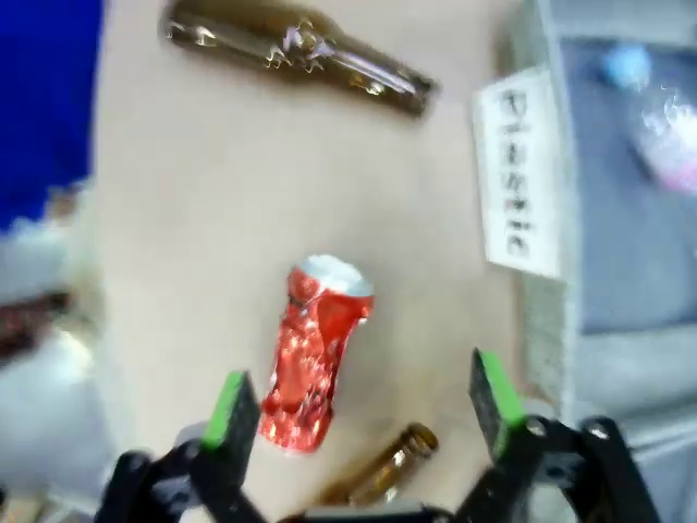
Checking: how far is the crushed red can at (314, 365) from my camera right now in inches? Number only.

9.2

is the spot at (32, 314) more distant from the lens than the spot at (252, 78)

yes

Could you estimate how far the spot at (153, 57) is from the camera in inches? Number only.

10.5

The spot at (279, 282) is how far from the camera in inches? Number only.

10.8

